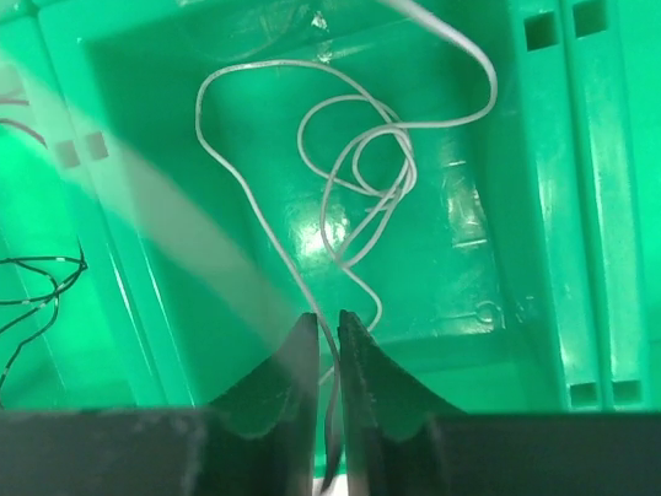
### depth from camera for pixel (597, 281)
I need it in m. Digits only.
0.112

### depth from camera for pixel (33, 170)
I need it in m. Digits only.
0.211

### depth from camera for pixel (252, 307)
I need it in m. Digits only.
0.189

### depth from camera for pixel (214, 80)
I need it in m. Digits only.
0.185

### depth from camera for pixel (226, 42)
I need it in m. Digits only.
0.150

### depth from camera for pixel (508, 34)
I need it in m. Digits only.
0.107

